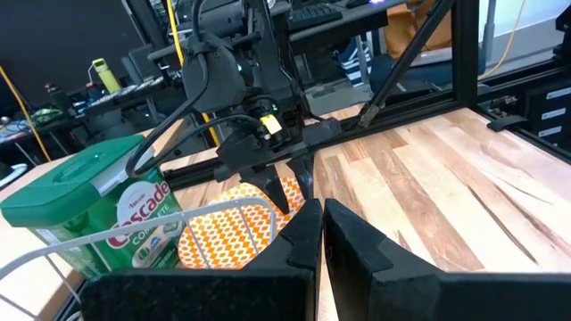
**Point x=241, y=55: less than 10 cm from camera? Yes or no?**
No

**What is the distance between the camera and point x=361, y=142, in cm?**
The depth is 60.9 cm.

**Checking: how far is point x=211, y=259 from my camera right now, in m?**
Roughly 0.388 m.

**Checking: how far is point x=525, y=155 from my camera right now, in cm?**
I'd estimate 43.2 cm.

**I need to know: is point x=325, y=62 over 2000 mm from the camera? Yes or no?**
Yes

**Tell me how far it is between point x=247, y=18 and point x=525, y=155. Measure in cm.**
The distance is about 44.6 cm.

